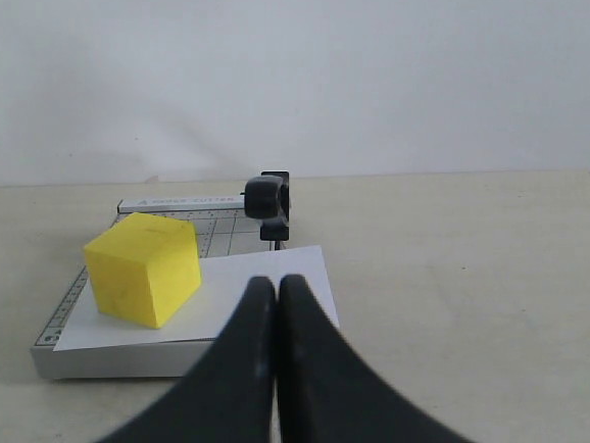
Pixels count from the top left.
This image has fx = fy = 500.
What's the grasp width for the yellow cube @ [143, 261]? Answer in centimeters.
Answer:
8.4 centimeters
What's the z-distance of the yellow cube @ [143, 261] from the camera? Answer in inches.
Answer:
14.3 inches
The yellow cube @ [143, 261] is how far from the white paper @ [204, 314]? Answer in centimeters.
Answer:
7.0 centimeters
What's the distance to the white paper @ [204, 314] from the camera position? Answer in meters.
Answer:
0.395 meters
